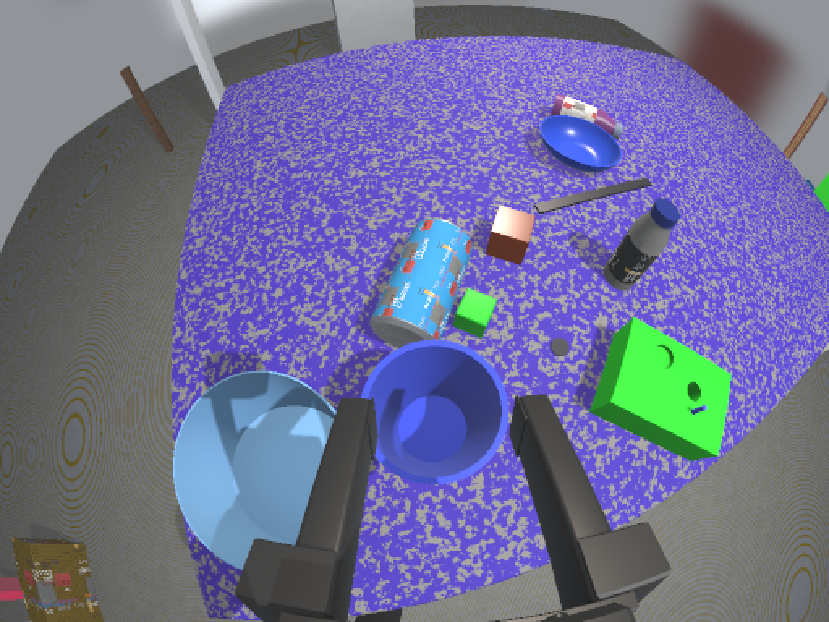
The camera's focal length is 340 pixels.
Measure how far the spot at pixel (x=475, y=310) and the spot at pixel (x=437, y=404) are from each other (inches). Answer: 3.7
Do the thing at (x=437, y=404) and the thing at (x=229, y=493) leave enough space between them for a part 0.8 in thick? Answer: No
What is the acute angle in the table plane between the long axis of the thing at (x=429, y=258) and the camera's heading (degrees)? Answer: 25
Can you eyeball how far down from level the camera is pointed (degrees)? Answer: 63
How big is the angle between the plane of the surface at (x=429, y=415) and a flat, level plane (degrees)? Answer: 0
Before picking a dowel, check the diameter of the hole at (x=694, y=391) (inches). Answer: 0.8
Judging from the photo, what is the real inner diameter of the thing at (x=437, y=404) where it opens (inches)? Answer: 3.4
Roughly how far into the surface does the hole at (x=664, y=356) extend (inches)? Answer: 0.2
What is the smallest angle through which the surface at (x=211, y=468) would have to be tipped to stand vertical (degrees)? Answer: 9
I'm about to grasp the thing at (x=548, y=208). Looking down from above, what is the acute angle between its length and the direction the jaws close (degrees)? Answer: 21
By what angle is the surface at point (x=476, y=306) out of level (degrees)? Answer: 0
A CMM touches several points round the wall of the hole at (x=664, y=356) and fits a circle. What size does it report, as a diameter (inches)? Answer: 1.0
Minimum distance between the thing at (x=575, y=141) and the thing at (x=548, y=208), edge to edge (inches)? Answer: 0.9
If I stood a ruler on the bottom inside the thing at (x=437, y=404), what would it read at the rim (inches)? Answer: 4.0
